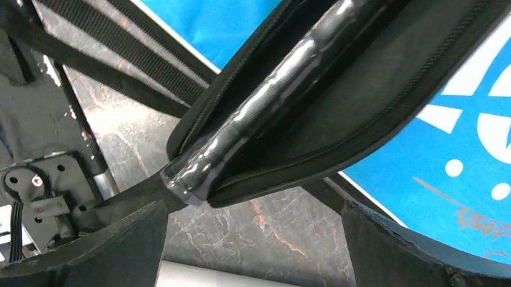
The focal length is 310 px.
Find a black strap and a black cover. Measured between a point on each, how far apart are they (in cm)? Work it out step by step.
Black strap: at (149, 67), depth ≈ 23.7 cm
Black cover: at (369, 94), depth ≈ 14.2 cm
Gap across the image ≈ 14.3 cm
Depth gap = 23.7 - 14.2 = 9.5 cm
Straight-line distance = sqrt(gap across the image^2 + depth gap^2) = sqrt(14.3^2 + 9.5^2) = 17.2 cm
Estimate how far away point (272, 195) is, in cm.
29.8
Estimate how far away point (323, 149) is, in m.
0.148
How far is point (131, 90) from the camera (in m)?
0.242
